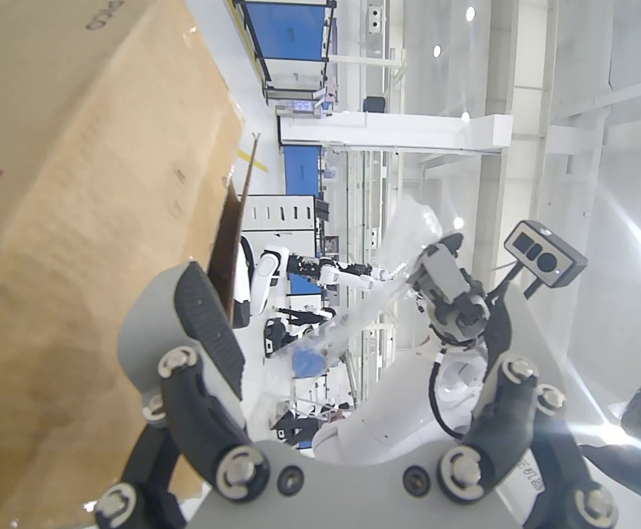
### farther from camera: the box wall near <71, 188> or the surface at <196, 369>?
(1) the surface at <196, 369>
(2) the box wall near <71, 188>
(2) the box wall near <71, 188>

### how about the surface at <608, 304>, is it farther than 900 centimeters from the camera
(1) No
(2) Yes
(1) No

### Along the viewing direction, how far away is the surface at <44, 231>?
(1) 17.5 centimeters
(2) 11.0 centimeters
(2) 11.0 centimeters

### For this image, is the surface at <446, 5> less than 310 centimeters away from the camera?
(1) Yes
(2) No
(2) No

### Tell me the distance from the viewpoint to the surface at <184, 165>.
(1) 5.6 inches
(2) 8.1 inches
(2) 8.1 inches

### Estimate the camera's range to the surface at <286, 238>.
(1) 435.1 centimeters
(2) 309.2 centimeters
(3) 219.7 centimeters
(2) 309.2 centimeters

